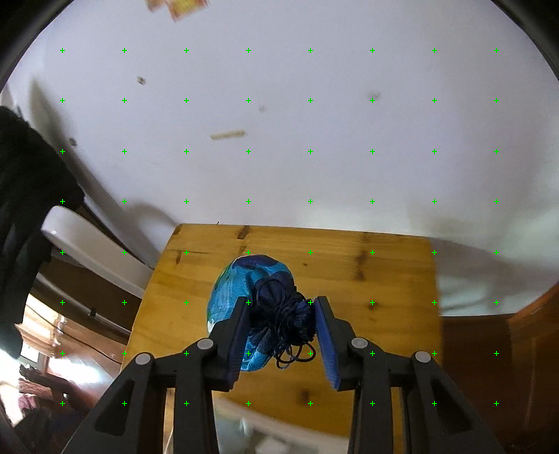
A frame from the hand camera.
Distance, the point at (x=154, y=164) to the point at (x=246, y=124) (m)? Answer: 0.251 m
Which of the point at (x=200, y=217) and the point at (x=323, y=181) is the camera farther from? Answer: the point at (x=200, y=217)
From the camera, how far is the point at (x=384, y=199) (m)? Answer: 0.366 m
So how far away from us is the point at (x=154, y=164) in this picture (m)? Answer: 0.405 m
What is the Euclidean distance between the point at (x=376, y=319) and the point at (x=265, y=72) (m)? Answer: 0.438 m
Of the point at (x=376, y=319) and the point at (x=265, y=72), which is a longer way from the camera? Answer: the point at (x=376, y=319)
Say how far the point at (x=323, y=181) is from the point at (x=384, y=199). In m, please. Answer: 0.120 m
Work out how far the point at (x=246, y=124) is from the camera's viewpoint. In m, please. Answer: 0.304 m
